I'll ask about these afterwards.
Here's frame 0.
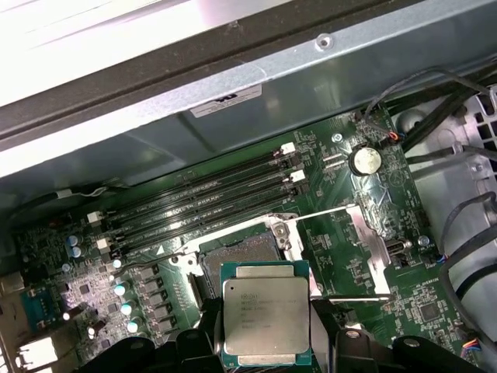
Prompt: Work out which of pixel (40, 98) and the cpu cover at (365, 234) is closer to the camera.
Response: Pixel (40, 98).

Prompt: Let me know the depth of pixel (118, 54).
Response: 258 mm.

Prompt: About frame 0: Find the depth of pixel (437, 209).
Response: 243 mm.

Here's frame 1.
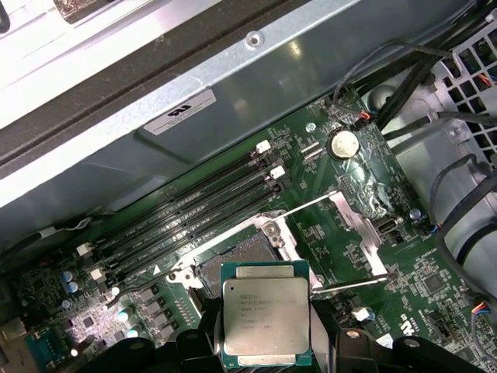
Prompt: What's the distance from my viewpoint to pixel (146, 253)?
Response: 233 mm.

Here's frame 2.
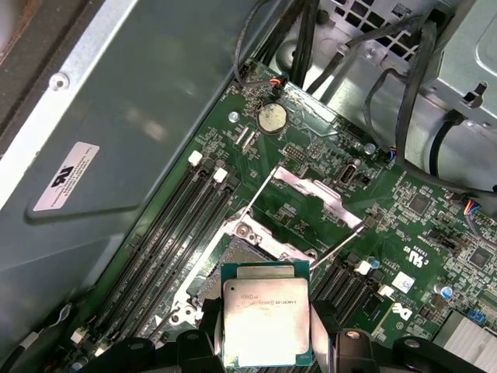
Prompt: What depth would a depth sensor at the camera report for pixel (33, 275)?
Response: 141 mm.

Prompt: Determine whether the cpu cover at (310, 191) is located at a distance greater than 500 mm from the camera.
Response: No.

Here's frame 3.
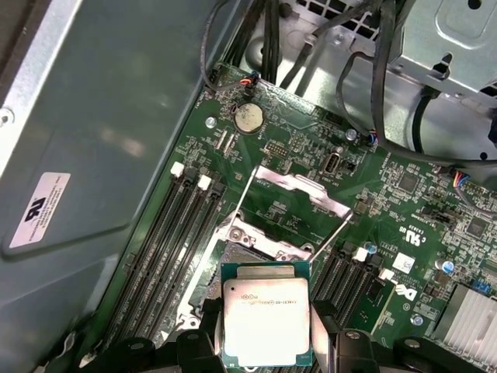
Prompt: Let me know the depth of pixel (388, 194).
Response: 219 mm.

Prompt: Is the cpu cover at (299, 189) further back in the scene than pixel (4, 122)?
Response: Yes.

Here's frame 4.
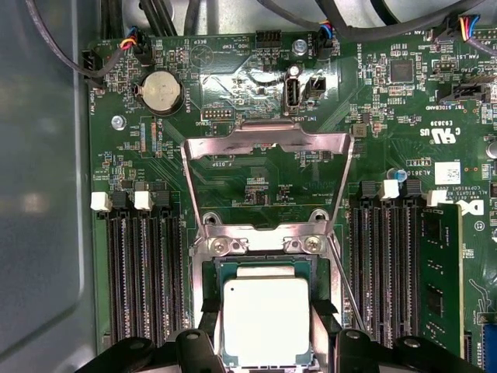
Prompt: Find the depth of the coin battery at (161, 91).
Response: 153 mm.

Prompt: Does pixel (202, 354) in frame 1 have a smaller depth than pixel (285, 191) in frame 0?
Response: Yes.

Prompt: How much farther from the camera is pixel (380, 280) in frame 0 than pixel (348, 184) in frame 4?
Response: 73 mm.

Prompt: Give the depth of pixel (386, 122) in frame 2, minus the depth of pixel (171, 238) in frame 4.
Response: 76 mm.

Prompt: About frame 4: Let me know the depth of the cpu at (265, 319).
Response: 148 mm.

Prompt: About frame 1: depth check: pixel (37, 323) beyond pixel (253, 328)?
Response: Yes.

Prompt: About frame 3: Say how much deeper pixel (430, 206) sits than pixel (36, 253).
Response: 94 mm.

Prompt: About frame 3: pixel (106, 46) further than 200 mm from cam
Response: No.

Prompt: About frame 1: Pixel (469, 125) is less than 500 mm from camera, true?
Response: Yes.

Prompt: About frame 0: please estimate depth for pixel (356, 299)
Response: 229 mm.

